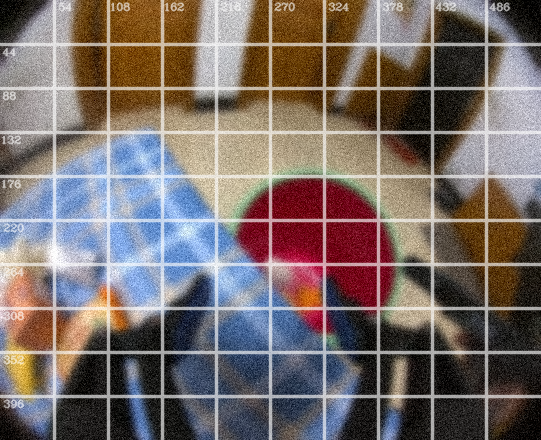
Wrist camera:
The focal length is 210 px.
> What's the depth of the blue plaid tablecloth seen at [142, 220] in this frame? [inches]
7 in
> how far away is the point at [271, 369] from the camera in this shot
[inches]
5 in
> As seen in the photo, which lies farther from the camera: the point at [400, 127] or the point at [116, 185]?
the point at [400, 127]
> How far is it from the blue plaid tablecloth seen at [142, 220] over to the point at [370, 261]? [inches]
13 in
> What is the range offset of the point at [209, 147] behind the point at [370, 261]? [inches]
34 in
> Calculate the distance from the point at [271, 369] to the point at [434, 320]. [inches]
44 in
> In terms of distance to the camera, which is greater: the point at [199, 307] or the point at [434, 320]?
the point at [434, 320]
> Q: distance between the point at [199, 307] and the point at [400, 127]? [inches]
115 in
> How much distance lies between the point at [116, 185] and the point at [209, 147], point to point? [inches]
42 in
